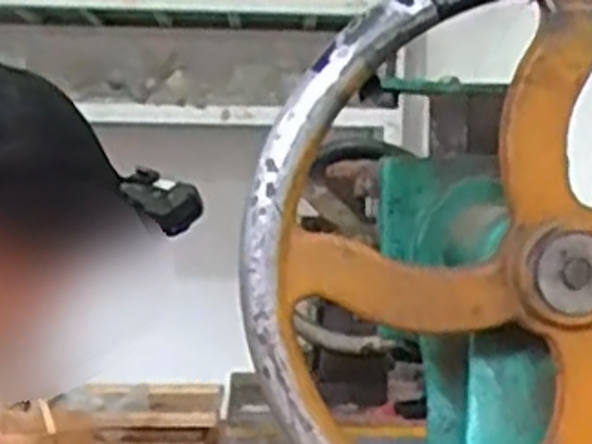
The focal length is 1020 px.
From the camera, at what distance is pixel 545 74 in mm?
626

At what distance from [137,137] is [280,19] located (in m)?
0.517

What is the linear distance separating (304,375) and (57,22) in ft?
7.258

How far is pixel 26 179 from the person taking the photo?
0.762 metres

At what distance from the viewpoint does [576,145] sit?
4.208 feet

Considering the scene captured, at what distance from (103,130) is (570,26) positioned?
2018mm

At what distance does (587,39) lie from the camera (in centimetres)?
62.6

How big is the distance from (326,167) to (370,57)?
44.46 inches

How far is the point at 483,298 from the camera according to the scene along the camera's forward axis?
623mm

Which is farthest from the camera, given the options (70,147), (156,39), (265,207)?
(156,39)

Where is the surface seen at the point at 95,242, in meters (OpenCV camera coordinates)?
(-0.161, 0.017, 0.827)

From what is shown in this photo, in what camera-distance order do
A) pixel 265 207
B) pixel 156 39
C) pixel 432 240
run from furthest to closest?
pixel 156 39 → pixel 432 240 → pixel 265 207

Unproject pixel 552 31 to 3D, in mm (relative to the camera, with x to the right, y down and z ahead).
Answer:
(158, -116, 626)

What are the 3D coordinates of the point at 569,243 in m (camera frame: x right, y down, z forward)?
(0.164, 0.013, 0.605)

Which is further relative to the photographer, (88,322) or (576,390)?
(88,322)

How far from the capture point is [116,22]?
2786 millimetres

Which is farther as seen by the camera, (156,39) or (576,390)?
(156,39)

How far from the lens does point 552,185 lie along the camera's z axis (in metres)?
0.634

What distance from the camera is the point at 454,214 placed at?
0.830 m

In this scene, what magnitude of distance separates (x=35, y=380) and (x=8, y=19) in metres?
1.889

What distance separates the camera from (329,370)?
1.786 m

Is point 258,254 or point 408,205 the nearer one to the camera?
point 258,254

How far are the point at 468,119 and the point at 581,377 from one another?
0.977 ft
